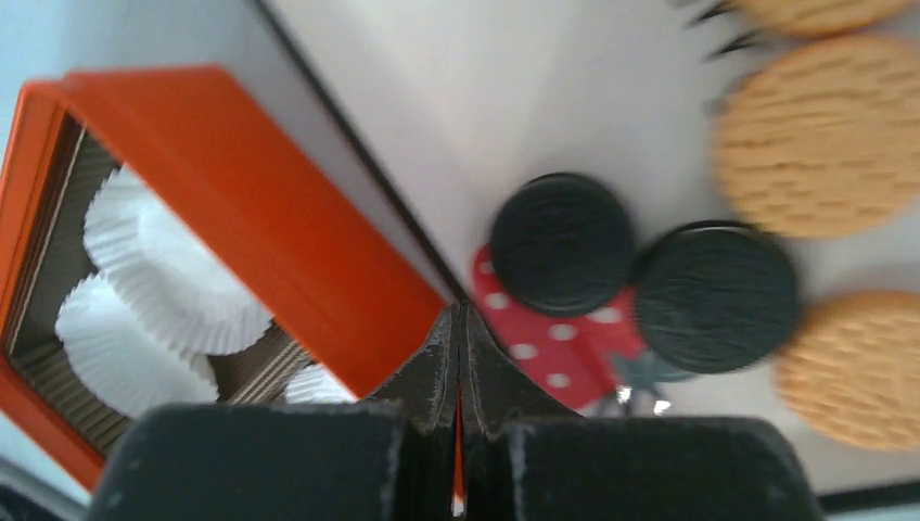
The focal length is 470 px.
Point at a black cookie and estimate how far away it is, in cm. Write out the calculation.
Pixel: (560, 241)
Opposite edges: (512, 195), (613, 296)
Size in the image = sqrt((613 - 512)^2 + (296 - 195)^2) = 143 px
Real size ≈ 4.4 cm
Depth = focal length * real size / size in the image = 470 * 4.4 / 143 = 14.5 cm
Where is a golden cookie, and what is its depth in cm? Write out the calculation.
Pixel: (816, 147)
Opposite edges: (816, 43), (816, 237)
Size in the image = 237 - 43 = 194 px
Real size ≈ 4.7 cm
Depth = focal length * real size / size in the image = 470 * 4.7 / 194 = 11.4 cm
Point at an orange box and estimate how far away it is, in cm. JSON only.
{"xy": [174, 122], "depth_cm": 14.1}
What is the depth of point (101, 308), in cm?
22.9
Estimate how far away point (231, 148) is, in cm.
15.2
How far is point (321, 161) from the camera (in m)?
0.175
